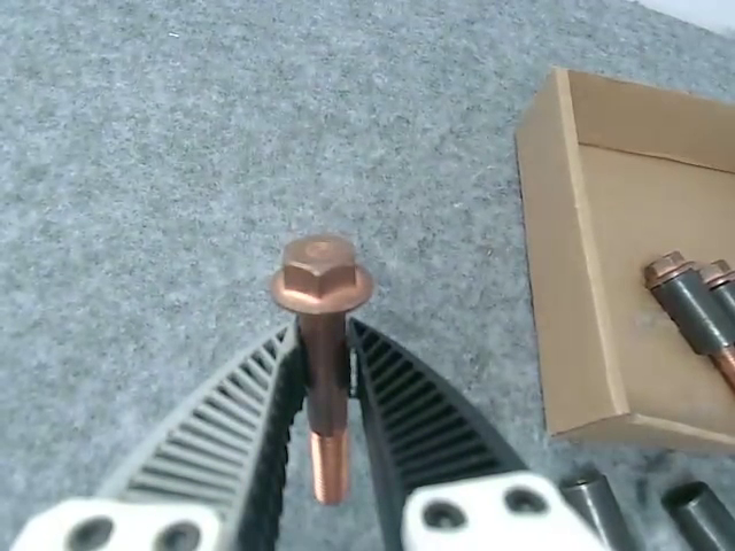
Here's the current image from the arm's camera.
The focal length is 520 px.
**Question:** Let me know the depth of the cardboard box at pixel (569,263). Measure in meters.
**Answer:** About 0.220 m.

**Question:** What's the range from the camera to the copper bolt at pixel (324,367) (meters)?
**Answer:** About 0.123 m.

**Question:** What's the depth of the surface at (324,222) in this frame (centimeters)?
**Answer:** About 23.6 cm.

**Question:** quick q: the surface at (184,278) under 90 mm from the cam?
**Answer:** Nope.

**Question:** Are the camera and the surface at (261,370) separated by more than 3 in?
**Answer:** Yep.

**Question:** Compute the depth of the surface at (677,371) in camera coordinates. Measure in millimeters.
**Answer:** About 244 mm.

